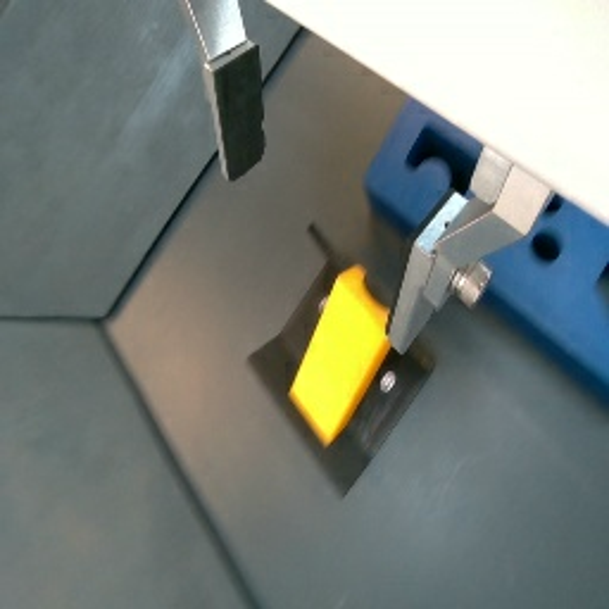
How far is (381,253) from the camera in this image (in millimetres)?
342

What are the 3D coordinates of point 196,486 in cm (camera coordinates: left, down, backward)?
(10.1, 13.6, -36.8)

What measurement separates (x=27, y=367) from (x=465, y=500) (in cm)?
43.2

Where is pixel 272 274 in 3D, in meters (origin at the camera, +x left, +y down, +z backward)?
(0.025, -0.022, -0.374)

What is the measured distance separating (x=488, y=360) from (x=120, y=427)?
35.2 centimetres

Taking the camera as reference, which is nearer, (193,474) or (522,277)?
(522,277)

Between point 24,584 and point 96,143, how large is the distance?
30.6 cm

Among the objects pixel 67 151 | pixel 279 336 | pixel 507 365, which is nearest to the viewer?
pixel 507 365

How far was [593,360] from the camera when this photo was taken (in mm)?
238

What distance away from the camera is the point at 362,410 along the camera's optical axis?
321 mm

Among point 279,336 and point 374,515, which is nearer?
point 374,515

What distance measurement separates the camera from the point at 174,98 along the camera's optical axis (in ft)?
1.272

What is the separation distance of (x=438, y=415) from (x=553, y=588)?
0.383 ft

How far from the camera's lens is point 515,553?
27.8 centimetres

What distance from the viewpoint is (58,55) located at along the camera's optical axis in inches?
14.03

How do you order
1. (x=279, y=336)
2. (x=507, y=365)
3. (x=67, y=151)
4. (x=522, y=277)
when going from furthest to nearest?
1. (x=67, y=151)
2. (x=279, y=336)
3. (x=507, y=365)
4. (x=522, y=277)

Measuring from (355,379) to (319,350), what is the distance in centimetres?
3.3

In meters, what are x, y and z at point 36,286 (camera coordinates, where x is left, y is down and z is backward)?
(0.285, -0.015, -0.402)

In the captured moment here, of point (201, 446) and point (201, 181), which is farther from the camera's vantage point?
point (201, 181)

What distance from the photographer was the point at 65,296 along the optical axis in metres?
0.411

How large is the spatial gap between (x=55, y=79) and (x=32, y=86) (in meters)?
0.022

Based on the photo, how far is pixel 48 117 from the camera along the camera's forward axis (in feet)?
1.205

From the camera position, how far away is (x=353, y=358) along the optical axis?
26.5 cm
